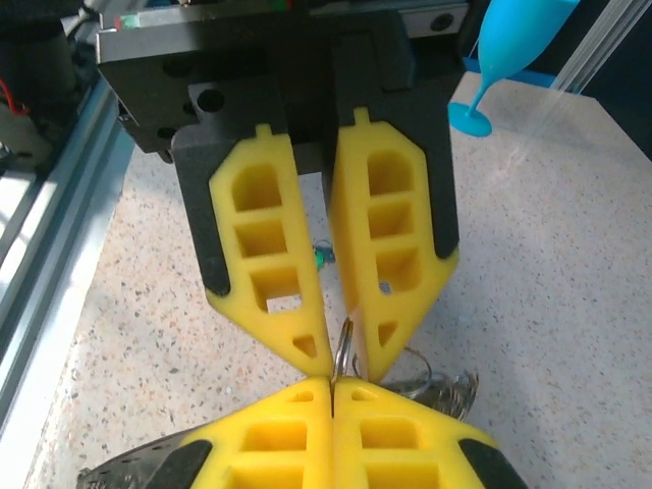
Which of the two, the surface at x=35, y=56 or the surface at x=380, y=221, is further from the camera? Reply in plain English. Of the surface at x=35, y=56 and the surface at x=380, y=221, the more distant from the viewpoint is the surface at x=35, y=56.
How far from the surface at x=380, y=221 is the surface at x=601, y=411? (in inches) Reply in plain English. Taking depth into account, the surface at x=601, y=411 and the surface at x=380, y=221 are 12.4 in apart.
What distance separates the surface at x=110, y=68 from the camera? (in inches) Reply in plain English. The surface at x=110, y=68 sits 3.4 in from the camera.
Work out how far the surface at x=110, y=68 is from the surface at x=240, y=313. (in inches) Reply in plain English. The segment joining the surface at x=110, y=68 and the surface at x=240, y=313 has a length of 2.4 in.
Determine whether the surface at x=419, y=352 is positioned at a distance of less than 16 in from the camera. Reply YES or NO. YES
